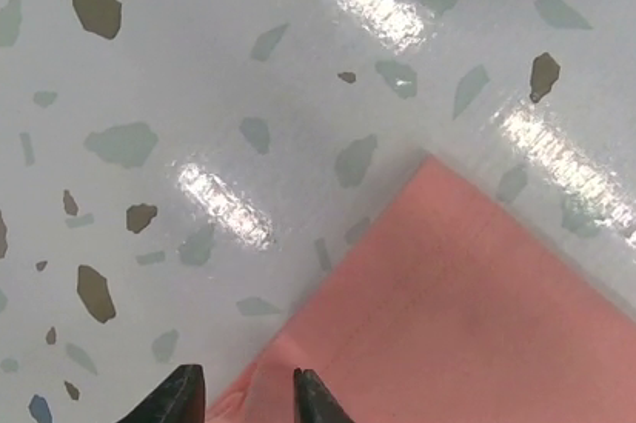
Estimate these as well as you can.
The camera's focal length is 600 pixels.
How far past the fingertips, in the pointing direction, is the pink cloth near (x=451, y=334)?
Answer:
Approx. 29 millimeters.
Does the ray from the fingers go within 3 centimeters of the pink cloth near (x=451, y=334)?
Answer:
No
